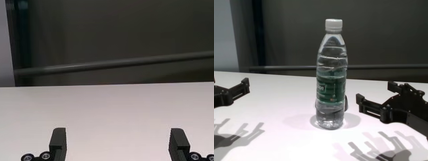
The z-distance from the camera to the horizontal rail near [173, 59] is 29.4 inches.
Measured from the camera, point [35, 117] is 16.0 inches away.
The direct distance between the horizontal rail near [173, 59] and point [167, 110] works out to 13.9 inches.
From the lens, point [95, 28] is about 34.5 inches away.
In the comparison between point [167, 110] and point [119, 17], the closer to the camera is point [167, 110].
From the viewpoint of this photo, point [0, 107] is 17.0 inches away.
